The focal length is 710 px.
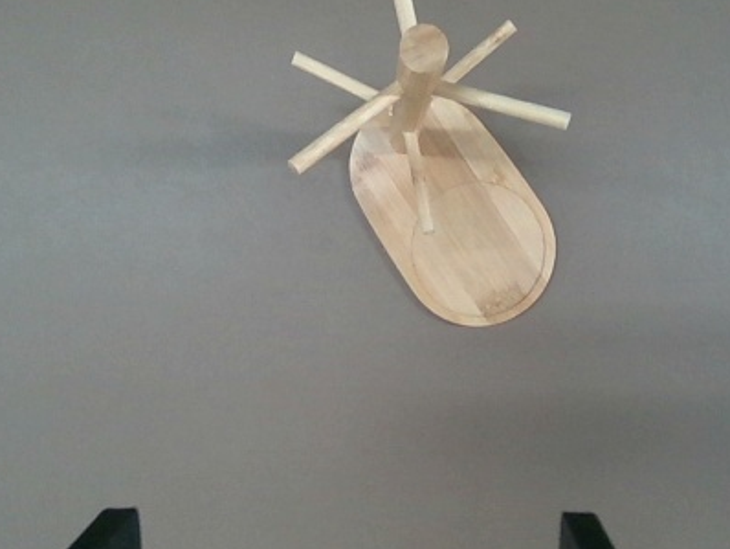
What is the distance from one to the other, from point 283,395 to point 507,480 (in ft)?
0.716

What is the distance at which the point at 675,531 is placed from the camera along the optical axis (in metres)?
0.642

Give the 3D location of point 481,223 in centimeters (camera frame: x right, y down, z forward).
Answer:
(10.3, -4.5, 62.6)

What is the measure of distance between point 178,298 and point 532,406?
1.095ft

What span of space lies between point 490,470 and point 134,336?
0.343 meters

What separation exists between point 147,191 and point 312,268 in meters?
0.161

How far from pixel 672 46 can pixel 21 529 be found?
73.3 cm

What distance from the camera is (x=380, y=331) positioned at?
640 millimetres

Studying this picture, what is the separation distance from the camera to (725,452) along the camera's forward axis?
640 mm

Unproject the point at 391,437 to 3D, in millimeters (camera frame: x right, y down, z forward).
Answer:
(25, 148, 643)

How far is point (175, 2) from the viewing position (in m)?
0.635

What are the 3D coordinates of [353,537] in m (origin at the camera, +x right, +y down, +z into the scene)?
(-0.010, 0.240, 0.646)

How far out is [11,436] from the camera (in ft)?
2.121

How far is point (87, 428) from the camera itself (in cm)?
64.6

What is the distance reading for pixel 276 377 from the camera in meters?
0.643

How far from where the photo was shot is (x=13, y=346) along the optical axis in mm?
644

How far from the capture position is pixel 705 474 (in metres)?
0.641

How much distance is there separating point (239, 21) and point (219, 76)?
0.052 meters
